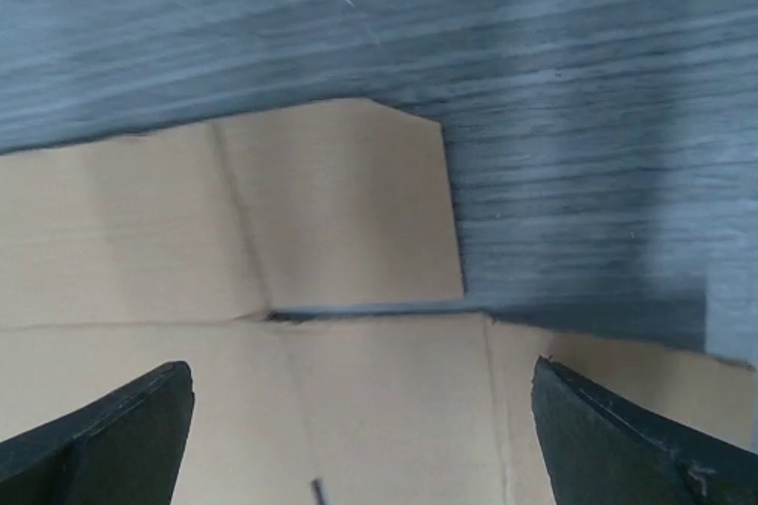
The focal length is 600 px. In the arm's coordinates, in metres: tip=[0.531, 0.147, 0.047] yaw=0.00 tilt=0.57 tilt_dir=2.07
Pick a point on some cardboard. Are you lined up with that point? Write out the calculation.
Cardboard: pixel (111, 281)
Going straight down, the gripper lands at: (382, 331)
Error right in the image ≈ -0.091 m
Error up in the image ≈ 0.007 m
Image right, in the arm's axes = (cos(yaw), sin(yaw)) = (cos(0.00), sin(0.00)) = (1.000, 0.000)
Image up, in the arm's axes = (-sin(yaw), cos(yaw)) = (0.000, 1.000)
Move = error right · image right + error up · image up = -0.091 · (1.000, 0.000) + 0.007 · (0.000, 1.000) = (-0.091, 0.007) m
New position = tip + move = (0.531, 0.147) + (-0.091, 0.007) = (0.440, 0.154) m
Length of the move = √((-0.091)² + 0.007²) = 0.091 m
Lined up (within 0.02 m)? 0.091 ≥ 0.02, so no
